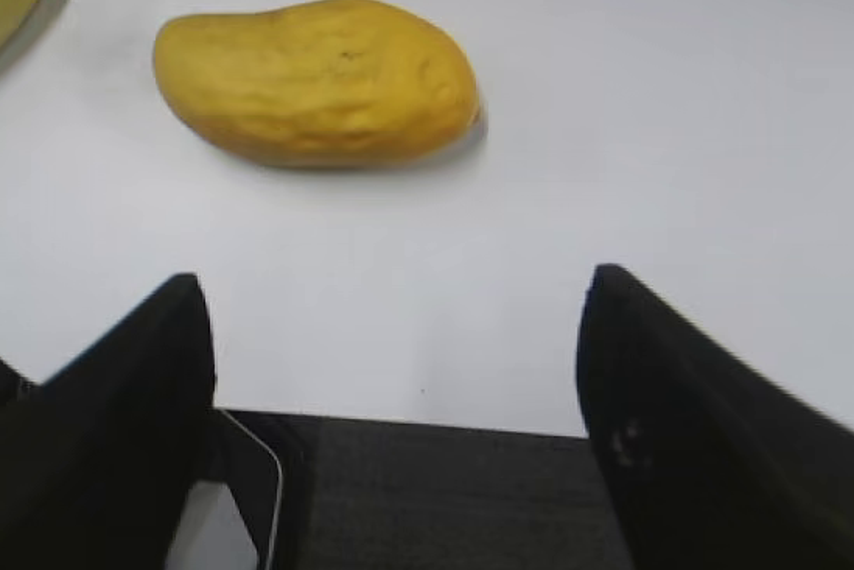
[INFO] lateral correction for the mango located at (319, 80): left
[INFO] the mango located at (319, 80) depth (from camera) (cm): 25.2
